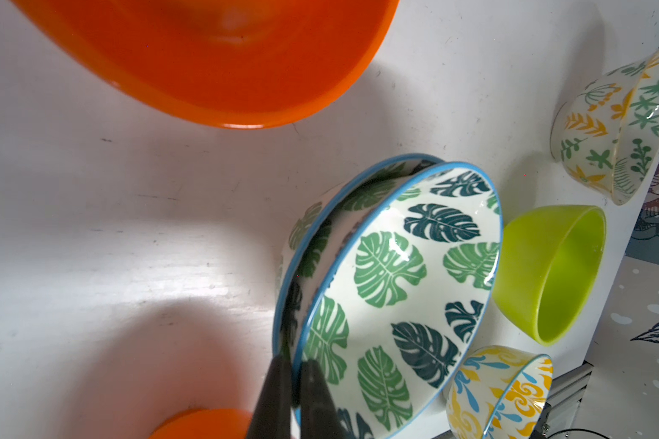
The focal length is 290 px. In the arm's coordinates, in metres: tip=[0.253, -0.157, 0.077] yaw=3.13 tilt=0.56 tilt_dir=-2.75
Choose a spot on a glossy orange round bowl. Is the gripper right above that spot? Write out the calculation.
Glossy orange round bowl: at (236, 44)
Going straight down, the gripper lands at: (235, 283)
Gap right in the image ≈ 0.001 m
Gap up in the image ≈ 0.102 m
Image right, in the arm's axes = (cos(yaw), sin(yaw)) = (cos(3.13), sin(3.13)) = (-1.000, 0.012)
Image up, in the arm's axes = (-sin(yaw), cos(yaw)) = (-0.012, -1.000)
Move = gap right * image right + gap up * image up = 0.001 * (-1.000, 0.012) + 0.102 * (-0.012, -1.000) = (-0.002, -0.102) m
New position = tip + move = (0.253, -0.157) + (-0.002, -0.102) = (0.251, -0.259) m
Length of the move = sqrt((-0.002)^2 + (-0.102)^2) = 0.102 m
Lined up (within 0.02 m)? 0.102 >= 0.02, so no
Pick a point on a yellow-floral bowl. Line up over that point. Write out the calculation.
Yellow-floral bowl: at (498, 391)
Going straight down, the gripper lands at: (235, 283)
Gap right in the image ≈ 0.194 m
Gap up in the image ≈ -0.121 m
Image right, in the arm's axes = (cos(yaw), sin(yaw)) = (cos(3.13), sin(3.13)) = (-1.000, 0.012)
Image up, in the arm's axes = (-sin(yaw), cos(yaw)) = (-0.012, -1.000)
Move = gap right * image right + gap up * image up = 0.194 * (-1.000, 0.012) + (-0.121) * (-0.012, -1.000) = (-0.193, 0.123) m
New position = tip + move = (0.253, -0.157) + (-0.193, 0.123) = (0.060, -0.034) m
Length of the move = sqrt((-0.193)^2 + 0.123^2) = 0.229 m
Lined up before the move (within 0.02 m)? 0.229 >= 0.02, so no
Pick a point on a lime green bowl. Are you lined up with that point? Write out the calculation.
Lime green bowl: at (552, 251)
Going straight down, the gripper lands at: (235, 283)
Gap right in the image ≈ 0.210 m
Gap up in the image ≈ -0.007 m, ignoring height (the point only appears above the landing spot because of the viewpoint)
Image right, in the arm's axes = (cos(yaw), sin(yaw)) = (cos(3.13), sin(3.13)) = (-1.000, 0.012)
Image up, in the arm's axes = (-sin(yaw), cos(yaw)) = (-0.012, -1.000)
Move = gap right * image right + gap up * image up = 0.210 * (-1.000, 0.012) + (-0.007) * (-0.012, -1.000) = (-0.210, 0.010) m
New position = tip + move = (0.253, -0.157) + (-0.210, 0.010) = (0.043, -0.147) m
Length of the move = sqrt((-0.210)^2 + 0.010^2) = 0.210 m
Lined up (within 0.02 m)? 0.210 >= 0.02, so no
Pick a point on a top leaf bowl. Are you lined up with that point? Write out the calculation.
Top leaf bowl: at (396, 308)
Going straight down, the gripper lands at: (235, 283)
Gap right in the image ≈ 0.084 m
Gap up in the image ≈ -0.023 m
Image right, in the arm's axes = (cos(yaw), sin(yaw)) = (cos(3.13), sin(3.13)) = (-1.000, 0.012)
Image up, in the arm's axes = (-sin(yaw), cos(yaw)) = (-0.012, -1.000)
Move = gap right * image right + gap up * image up = 0.084 * (-1.000, 0.012) + (-0.023) * (-0.012, -1.000) = (-0.084, 0.024) m
New position = tip + move = (0.253, -0.157) + (-0.084, 0.024) = (0.169, -0.133) m
Length of the move = sqrt((-0.084)^2 + 0.024^2) = 0.087 m
Lined up (within 0.02 m)? 0.087 >= 0.02, so no
